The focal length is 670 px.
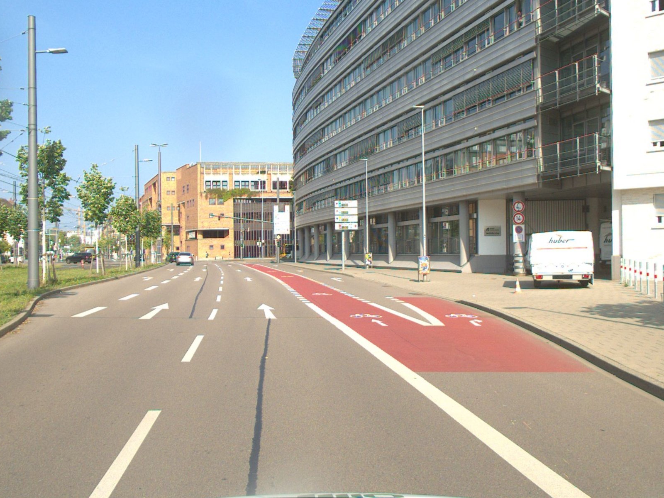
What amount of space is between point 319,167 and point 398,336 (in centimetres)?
6065

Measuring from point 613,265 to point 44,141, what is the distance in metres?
25.3

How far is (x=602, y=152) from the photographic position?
1234 inches

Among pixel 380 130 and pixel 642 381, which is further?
pixel 380 130

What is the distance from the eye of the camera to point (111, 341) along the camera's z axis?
37.3 ft

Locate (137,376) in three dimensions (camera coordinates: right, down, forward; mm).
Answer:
(-2428, 1515, 8320)

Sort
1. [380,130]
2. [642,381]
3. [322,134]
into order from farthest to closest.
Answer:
[322,134] > [380,130] > [642,381]

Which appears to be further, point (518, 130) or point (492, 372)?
point (518, 130)

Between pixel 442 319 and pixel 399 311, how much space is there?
225 centimetres

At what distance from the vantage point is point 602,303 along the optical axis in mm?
17600

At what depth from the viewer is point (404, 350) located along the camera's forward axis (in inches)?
422

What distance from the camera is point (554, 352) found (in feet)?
35.2

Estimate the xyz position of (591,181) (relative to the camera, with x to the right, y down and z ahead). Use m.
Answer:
(12.52, -3.09, 32.62)

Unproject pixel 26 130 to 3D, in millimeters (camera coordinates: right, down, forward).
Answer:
(-11199, -4132, 24262)

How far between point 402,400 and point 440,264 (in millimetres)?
38241

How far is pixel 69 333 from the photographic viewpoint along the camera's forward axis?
12.5m

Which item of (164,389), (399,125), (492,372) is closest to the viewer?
(164,389)

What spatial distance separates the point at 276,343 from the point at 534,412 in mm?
5672

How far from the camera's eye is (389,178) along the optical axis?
5216 cm

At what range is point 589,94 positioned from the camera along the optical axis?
29.9 m

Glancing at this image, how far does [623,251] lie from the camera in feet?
99.3

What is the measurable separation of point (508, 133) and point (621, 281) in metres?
11.8
